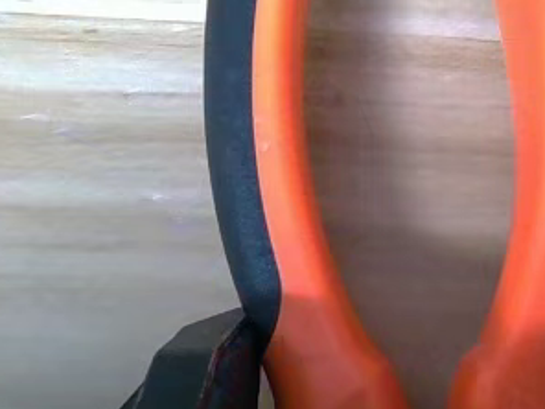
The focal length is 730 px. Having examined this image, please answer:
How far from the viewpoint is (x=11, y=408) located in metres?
0.110

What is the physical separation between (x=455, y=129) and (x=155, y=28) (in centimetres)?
5.0

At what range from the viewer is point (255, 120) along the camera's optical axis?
8.8 cm

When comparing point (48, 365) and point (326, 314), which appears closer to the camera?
point (326, 314)

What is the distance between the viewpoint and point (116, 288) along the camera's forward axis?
0.111 metres

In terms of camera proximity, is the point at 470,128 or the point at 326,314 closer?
the point at 326,314

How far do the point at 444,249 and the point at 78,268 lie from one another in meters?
0.055

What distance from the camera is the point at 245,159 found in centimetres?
8.8

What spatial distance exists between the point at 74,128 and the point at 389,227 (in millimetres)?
52

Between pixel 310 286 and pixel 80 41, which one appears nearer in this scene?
pixel 310 286

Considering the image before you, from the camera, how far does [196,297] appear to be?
0.355 feet

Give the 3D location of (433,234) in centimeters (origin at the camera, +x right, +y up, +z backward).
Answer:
(2.3, -0.4, -10.3)

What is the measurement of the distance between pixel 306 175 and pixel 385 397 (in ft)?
0.092

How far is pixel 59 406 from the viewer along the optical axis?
10.8 cm

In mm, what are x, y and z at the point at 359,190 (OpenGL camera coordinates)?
(13, 2, -108)

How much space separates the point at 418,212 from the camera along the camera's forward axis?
0.105m

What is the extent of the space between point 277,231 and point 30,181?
50 millimetres

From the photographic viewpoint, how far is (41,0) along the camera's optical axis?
126 millimetres

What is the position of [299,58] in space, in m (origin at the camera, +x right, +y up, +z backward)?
(0.003, 0.018, -0.091)

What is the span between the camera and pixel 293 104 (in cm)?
8.9

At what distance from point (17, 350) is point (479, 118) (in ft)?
0.255
